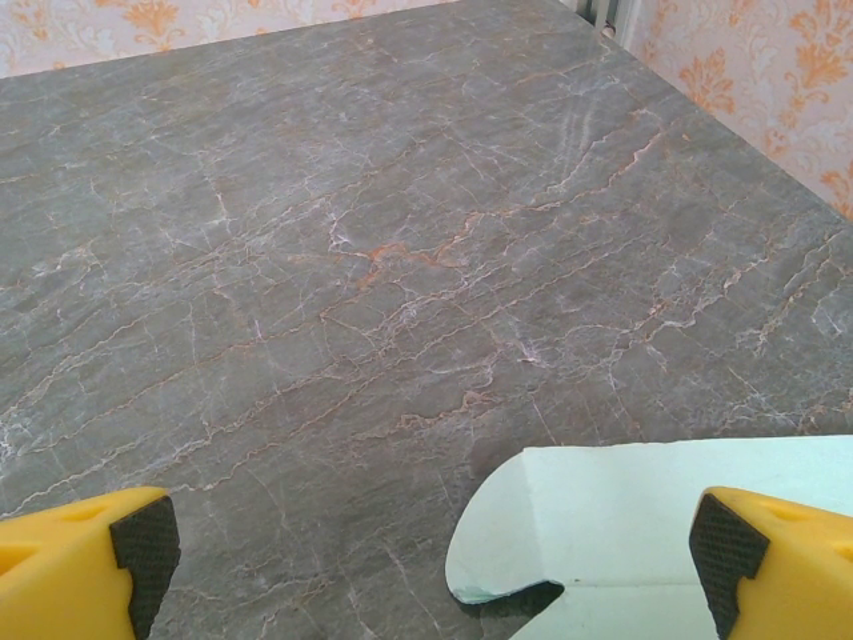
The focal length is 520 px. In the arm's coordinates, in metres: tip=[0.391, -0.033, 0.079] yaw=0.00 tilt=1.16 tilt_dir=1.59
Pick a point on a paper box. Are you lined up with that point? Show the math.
Paper box: at (600, 527)
Going straight down, the gripper lands at: (447, 597)
Offset right in the picture ≈ 0.044 m
Offset up in the picture ≈ 0.017 m
Picture right, in the arm's axes = (cos(yaw), sin(yaw)) = (cos(0.00), sin(0.00)) = (1.000, 0.000)
Picture up, in the arm's axes = (-sin(yaw), cos(yaw)) = (0.000, 1.000)
Move = offset right * picture right + offset up * picture up = 0.044 * (1.000, 0.000) + 0.017 * (0.000, 1.000) = (0.044, 0.017) m
New position = tip + move = (0.391, -0.033) + (0.044, 0.017) = (0.435, -0.016) m
Length of the move = sqrt(0.044^2 + 0.017^2) = 0.047 m
Lined up (within 0.02 m)? 0.047 >= 0.02, so no
